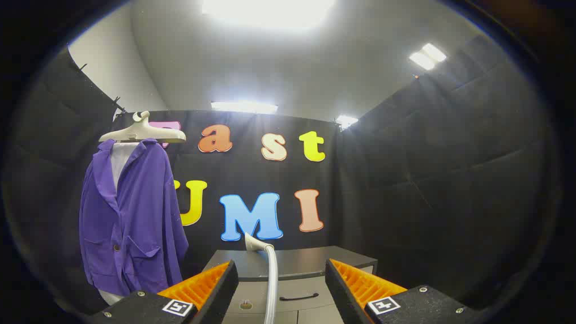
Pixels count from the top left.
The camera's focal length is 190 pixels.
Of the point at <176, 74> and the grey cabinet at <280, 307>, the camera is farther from the point at <176, 74>.
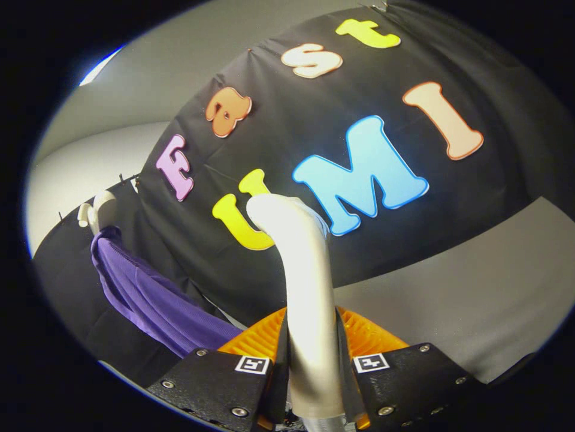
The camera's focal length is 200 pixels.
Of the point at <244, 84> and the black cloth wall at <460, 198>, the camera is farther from the point at <244, 84>.
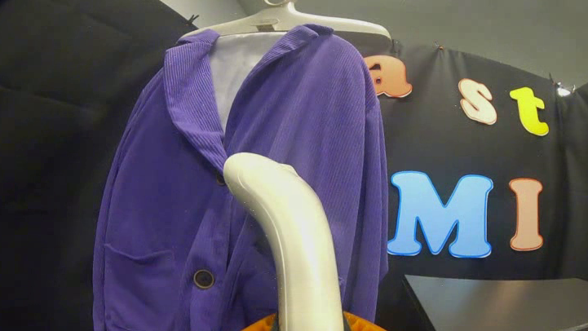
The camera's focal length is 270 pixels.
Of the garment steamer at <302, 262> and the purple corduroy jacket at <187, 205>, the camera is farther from the purple corduroy jacket.
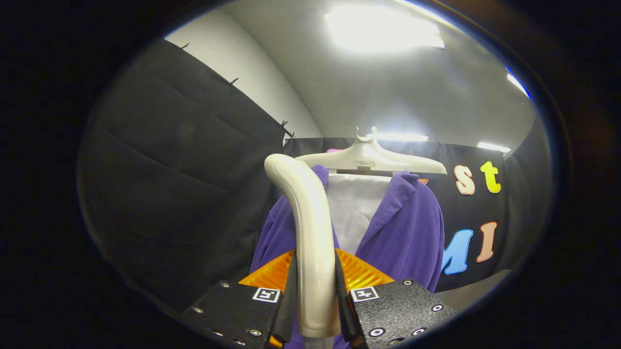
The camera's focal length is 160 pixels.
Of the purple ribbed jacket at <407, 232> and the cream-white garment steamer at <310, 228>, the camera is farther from the purple ribbed jacket.
